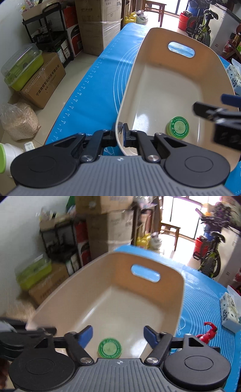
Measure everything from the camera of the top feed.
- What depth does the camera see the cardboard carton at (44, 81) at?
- 66.8 cm
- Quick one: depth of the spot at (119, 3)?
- 79.3 cm
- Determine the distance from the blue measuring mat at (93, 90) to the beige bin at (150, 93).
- 14.1 cm
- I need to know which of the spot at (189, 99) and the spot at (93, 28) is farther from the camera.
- the spot at (93, 28)
